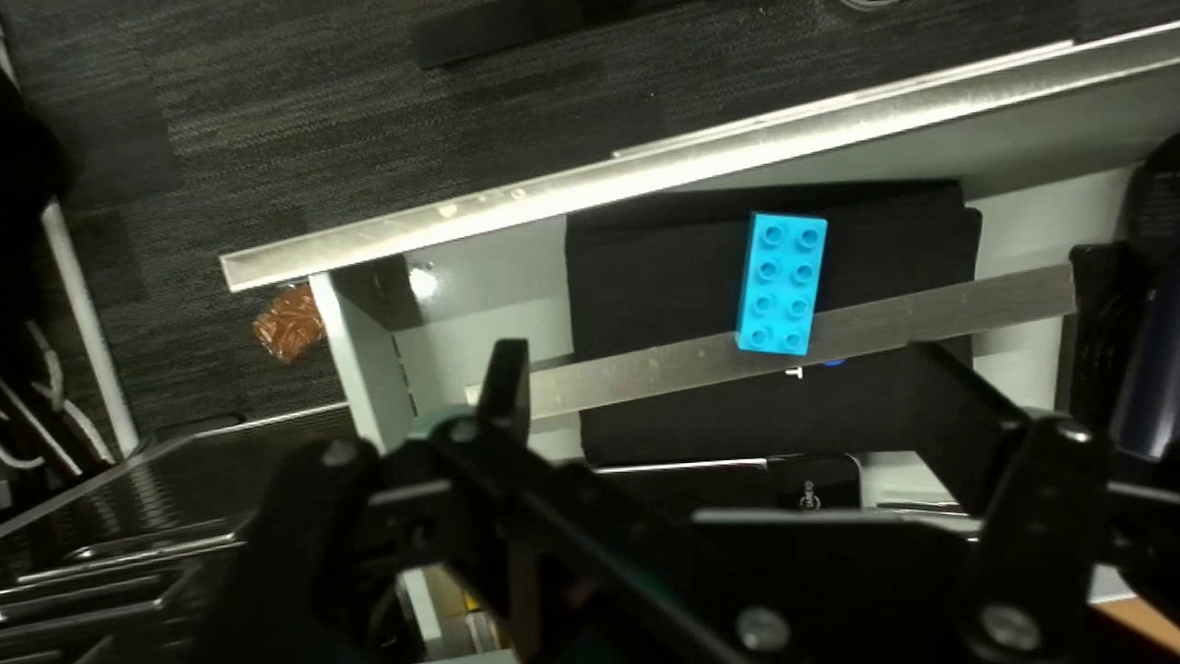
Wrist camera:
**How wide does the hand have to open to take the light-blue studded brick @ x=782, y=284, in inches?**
The light-blue studded brick @ x=782, y=284: about 1.4 inches.

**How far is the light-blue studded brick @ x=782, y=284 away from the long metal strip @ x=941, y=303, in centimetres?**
I get 9.0 centimetres.

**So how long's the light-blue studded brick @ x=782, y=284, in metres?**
About 0.066 metres, I think.

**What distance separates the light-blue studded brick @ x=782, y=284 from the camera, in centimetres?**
It's about 31.8 centimetres away.

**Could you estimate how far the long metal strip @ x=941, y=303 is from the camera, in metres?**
It's roughly 0.341 metres from the lens.

